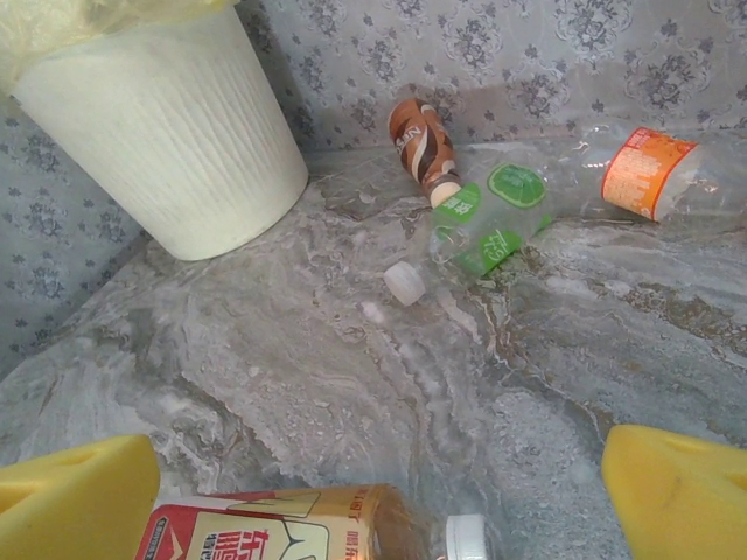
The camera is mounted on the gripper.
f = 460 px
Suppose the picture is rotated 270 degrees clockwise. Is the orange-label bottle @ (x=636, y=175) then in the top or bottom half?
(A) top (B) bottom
A
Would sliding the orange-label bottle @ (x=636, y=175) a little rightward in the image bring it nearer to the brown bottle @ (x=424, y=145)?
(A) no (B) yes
A
